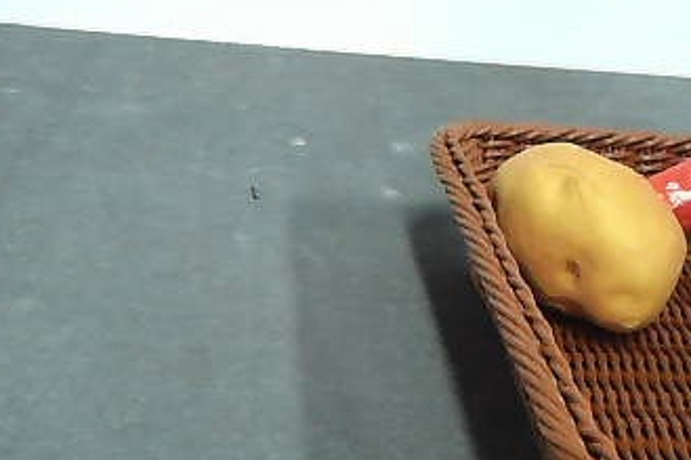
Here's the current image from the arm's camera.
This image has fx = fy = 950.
**Question:** Does the round yellow-brown fruit have a width larger than 20 cm? (Y/N)
**Answer:** N

**Question:** Please tell me the depth of the round yellow-brown fruit as seen from the camera.
**Answer:** 37.4 cm

